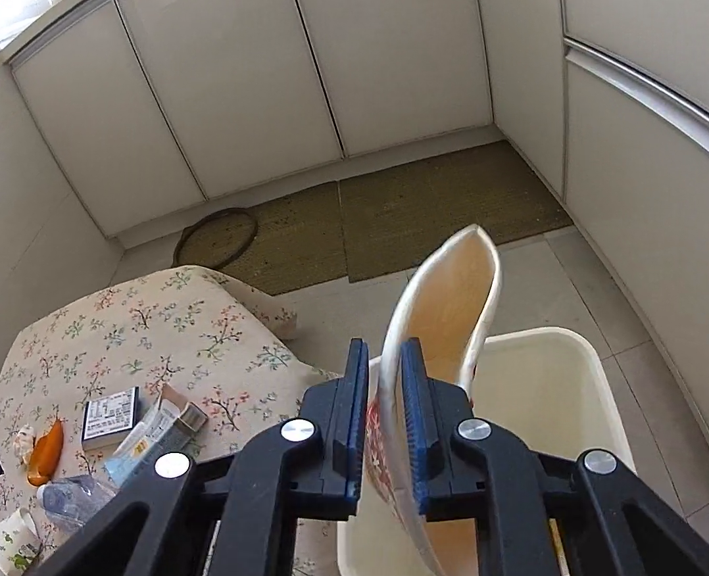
### i need the depth for point (522, 295)
I need it in cm. Answer in JSON.
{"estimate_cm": 68.3}

### How far is point (192, 227) from point (540, 110)? I need it in cm. Answer in JSON.
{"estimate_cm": 98.0}

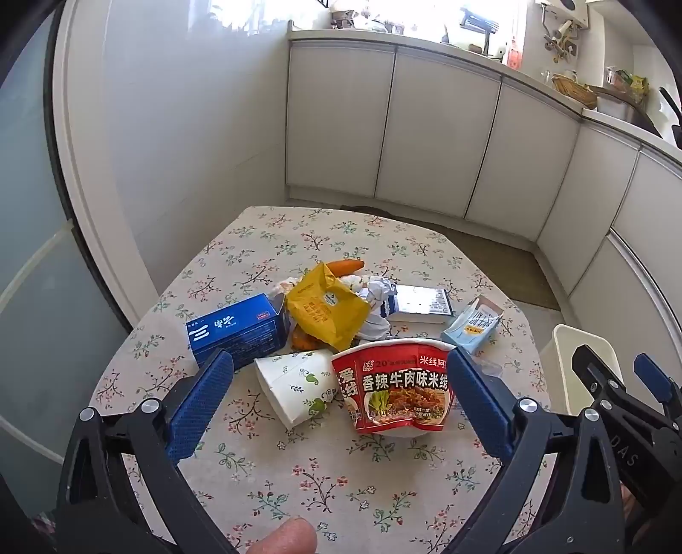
### i need the depth for point (283, 331)
I need it in cm. Answer in JSON.
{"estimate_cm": 30.6}

### How far is point (402, 72) from point (289, 331)? I need it in cm. Answer in JSON.
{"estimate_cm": 93.1}

